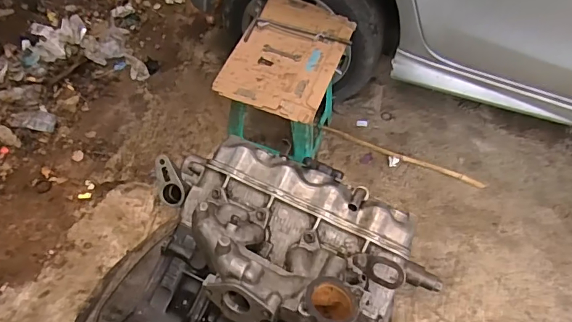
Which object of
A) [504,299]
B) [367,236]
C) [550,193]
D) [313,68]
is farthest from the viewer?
[550,193]

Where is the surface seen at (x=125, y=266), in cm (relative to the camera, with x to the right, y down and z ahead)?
(-30.0, 19.7, 83.0)

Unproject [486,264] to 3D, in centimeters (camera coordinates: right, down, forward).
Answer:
(63.8, 32.9, 141.7)

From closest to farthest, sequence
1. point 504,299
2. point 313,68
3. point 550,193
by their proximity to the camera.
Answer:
point 313,68, point 504,299, point 550,193

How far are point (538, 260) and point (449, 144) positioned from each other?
0.490m

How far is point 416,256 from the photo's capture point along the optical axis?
4.713ft

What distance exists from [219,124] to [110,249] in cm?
58.5

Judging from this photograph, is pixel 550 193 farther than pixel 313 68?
Yes

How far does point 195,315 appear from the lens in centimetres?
61.7

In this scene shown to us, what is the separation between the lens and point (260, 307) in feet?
1.630

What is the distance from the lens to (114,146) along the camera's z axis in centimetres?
156.0

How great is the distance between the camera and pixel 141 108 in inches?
64.60

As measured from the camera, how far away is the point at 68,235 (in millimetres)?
1392

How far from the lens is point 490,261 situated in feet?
4.659

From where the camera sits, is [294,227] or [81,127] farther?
[81,127]

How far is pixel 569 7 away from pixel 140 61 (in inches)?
56.39

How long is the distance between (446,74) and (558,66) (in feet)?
0.994

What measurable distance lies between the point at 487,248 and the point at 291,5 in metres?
0.994

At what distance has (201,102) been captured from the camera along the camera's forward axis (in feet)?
5.593

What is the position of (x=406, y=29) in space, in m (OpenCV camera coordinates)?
(0.349, -0.382, 1.289)

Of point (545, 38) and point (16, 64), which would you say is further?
point (16, 64)

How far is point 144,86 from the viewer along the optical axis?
5.537 ft

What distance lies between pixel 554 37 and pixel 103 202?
1.452 meters
